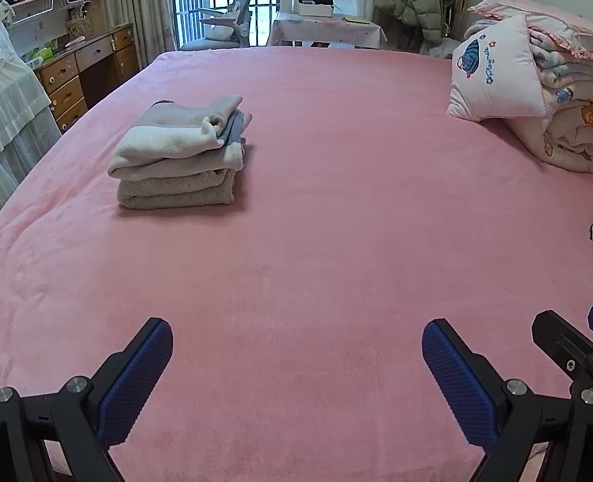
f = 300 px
**distance from camera to pixel <193, 433>?**
10.5 in

**In this picture, how far from the camera is pixel <200, 331>?**
14.0 in

**Between pixel <279, 376> and pixel <326, 193>, what's closest to the camera?**
pixel <279, 376>

**What distance separates pixel <193, 287> from pixel <545, 234>?**
27.8 in

**Where along the depth axis is pixel <545, 234>, counting from the camera?**
20.0 in

**Estimate the true distance between pixel <326, 193> and pixel <193, 433>.**
17.2 in

